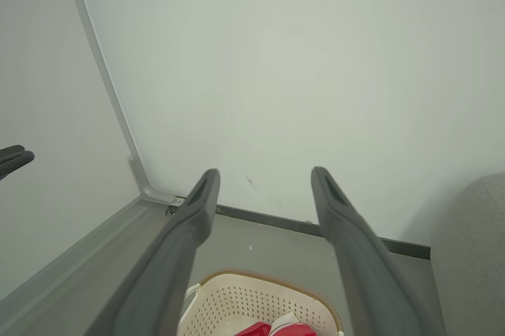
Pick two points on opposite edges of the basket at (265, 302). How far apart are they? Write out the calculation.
Physical size ≈ 26.7 cm
Opposite edges: (191, 302), (328, 302)
Size in pixels = 328 - 191 = 137 px
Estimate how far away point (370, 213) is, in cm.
62.8
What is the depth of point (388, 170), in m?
0.549
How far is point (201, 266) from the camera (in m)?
0.705
